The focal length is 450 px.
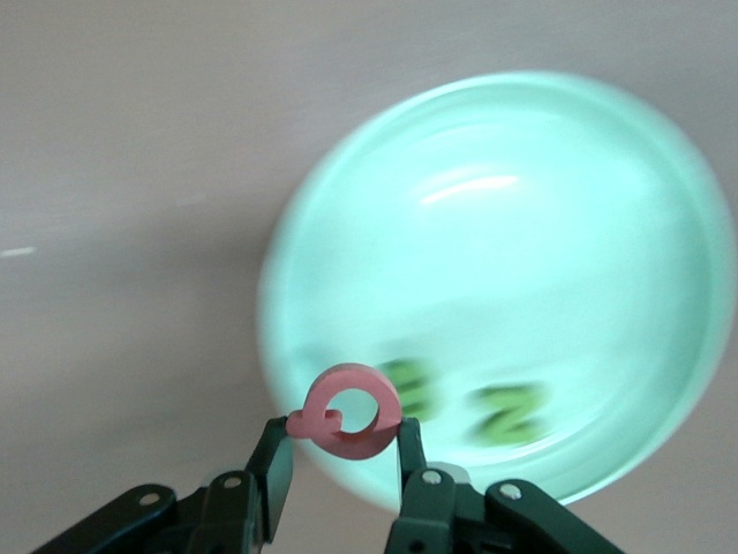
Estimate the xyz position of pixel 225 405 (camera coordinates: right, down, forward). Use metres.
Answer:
(-0.072, 0.063, 0.220)

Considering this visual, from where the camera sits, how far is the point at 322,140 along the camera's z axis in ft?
0.642

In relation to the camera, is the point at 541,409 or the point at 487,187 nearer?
the point at 487,187

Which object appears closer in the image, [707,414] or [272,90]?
[272,90]

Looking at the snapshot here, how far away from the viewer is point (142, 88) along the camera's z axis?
18.8 centimetres

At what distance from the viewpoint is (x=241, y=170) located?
0.645 ft

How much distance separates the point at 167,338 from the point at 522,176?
18.1 cm

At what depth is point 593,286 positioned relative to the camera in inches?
8.38

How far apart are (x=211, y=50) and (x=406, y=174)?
9.7 centimetres

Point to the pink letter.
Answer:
[346, 427]

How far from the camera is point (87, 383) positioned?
214 millimetres

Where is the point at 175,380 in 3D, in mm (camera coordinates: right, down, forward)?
(-95, 49, 216)

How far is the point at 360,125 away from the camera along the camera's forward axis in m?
0.195

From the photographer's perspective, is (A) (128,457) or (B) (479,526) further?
(A) (128,457)

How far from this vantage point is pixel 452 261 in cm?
20.7

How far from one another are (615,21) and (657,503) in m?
0.249

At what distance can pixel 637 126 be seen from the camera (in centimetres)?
18.2

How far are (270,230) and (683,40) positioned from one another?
20.1cm
